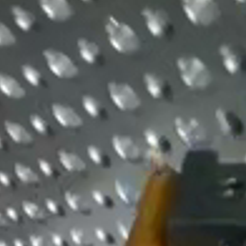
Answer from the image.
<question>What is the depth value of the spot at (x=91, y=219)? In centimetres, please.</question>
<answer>24.8 centimeters</answer>
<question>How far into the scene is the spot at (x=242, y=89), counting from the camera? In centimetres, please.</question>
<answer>16.3 centimeters</answer>
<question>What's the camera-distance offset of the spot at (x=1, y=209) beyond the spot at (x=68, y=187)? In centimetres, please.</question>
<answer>4.4 centimeters</answer>
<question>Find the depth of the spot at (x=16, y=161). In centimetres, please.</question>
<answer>25.4 centimeters</answer>
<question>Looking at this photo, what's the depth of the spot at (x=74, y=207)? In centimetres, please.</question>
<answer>25.1 centimeters</answer>
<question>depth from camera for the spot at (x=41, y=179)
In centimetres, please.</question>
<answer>25.1 centimeters</answer>
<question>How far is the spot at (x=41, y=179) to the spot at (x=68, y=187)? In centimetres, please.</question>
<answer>1.3 centimeters</answer>
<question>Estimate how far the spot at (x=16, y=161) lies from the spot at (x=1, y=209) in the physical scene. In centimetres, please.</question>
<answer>3.8 centimeters</answer>
